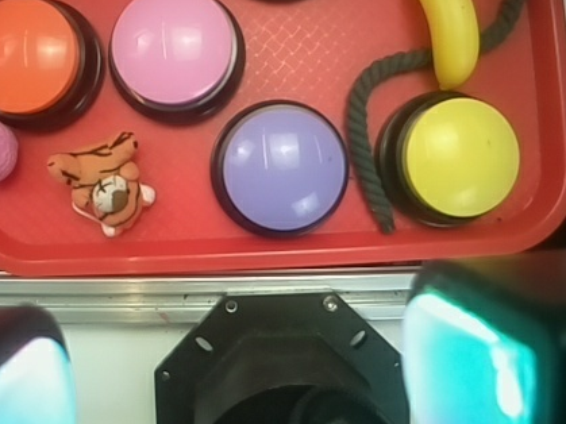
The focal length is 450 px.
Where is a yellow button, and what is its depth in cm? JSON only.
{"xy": [461, 158], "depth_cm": 25.6}
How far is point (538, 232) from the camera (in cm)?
28.4
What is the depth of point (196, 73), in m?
0.262
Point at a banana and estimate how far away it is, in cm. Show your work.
Location: (443, 20)
Endpoints: (427, 25), (475, 10)
Size in pixels = √((475 − 427)² + (25 − 10)²) = 50 px
Physical size ≈ 2.8 cm
Depth = focal length × physical size ÷ size in pixels = 450 × 2.8 ÷ 50 = 25.2 cm
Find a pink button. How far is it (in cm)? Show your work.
Location: (177, 46)
Endpoints: (110, 49), (238, 49)
Size in pixels = 238 − 110 = 128 px
Physical size ≈ 7.7 cm
Depth = focal length × physical size ÷ size in pixels = 450 × 7.7 ÷ 128 = 27.1 cm
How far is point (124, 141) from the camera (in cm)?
27.5
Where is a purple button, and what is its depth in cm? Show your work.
Location: (281, 166)
Endpoints: (212, 169), (347, 169)
Size in pixels = 347 − 212 = 135 px
Physical size ≈ 8.1 cm
Depth = focal length × physical size ÷ size in pixels = 450 × 8.1 ÷ 135 = 27.0 cm
